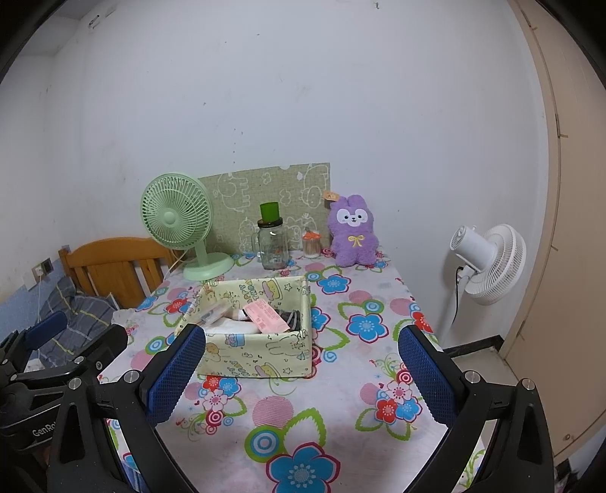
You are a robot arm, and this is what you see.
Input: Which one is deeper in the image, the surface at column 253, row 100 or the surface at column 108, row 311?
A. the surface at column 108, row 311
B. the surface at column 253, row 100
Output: A
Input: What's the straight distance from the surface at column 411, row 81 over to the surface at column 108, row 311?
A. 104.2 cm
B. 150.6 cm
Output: B
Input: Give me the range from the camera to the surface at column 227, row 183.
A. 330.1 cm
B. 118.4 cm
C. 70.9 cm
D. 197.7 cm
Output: C
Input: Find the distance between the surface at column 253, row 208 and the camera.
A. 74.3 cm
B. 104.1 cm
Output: A
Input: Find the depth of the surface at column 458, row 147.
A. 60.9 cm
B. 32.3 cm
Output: A
